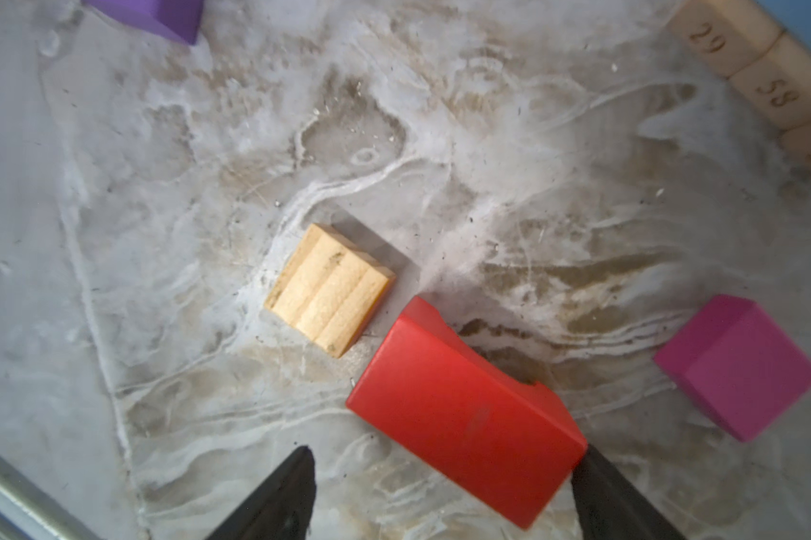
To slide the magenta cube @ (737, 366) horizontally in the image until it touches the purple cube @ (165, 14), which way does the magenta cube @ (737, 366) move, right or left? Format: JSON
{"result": "left"}
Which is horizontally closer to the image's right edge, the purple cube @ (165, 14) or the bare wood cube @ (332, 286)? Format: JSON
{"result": "the bare wood cube"}
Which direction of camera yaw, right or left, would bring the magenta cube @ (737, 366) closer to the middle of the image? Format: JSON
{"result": "right"}
